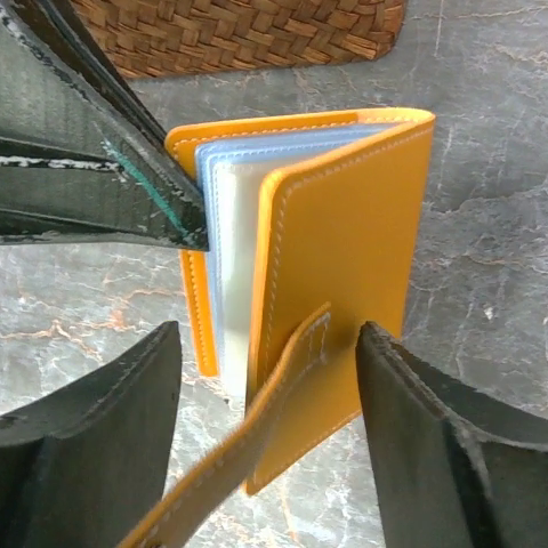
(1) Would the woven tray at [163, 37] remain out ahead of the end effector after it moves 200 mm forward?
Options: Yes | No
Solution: No
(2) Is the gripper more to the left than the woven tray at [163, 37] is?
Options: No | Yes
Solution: No
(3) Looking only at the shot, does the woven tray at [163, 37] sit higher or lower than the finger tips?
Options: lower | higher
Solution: higher
